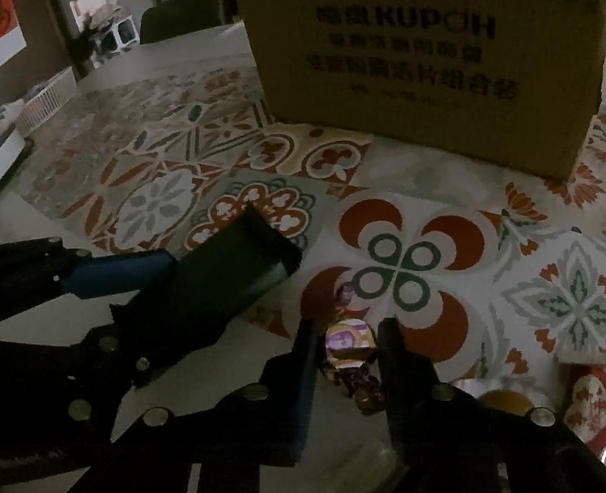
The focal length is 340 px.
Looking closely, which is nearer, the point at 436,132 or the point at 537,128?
the point at 537,128

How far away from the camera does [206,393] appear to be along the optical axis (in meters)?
0.136

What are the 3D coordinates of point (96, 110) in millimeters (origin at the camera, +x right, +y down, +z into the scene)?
(-369, -227, 473)

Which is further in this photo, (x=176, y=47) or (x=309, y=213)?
(x=176, y=47)

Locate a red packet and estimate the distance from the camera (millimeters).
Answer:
(592, 402), 74 millimeters

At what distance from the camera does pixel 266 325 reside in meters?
0.151

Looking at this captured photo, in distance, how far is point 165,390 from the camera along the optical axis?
0.141 metres

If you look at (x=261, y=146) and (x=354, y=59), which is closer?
(x=354, y=59)

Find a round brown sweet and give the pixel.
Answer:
(505, 402)

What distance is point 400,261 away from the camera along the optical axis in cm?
15.5

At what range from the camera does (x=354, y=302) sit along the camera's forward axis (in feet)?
0.485

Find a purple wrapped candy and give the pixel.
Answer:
[347,345]

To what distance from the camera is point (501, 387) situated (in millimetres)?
106

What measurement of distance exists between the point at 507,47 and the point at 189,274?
0.607ft

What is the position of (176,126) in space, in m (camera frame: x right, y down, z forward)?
(-0.132, -0.120, 0.314)

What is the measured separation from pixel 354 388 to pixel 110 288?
0.115 meters

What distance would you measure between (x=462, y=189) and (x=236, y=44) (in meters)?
0.475

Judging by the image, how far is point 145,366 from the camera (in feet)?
0.335

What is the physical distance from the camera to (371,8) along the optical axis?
0.475ft

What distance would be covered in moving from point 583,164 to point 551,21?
114mm
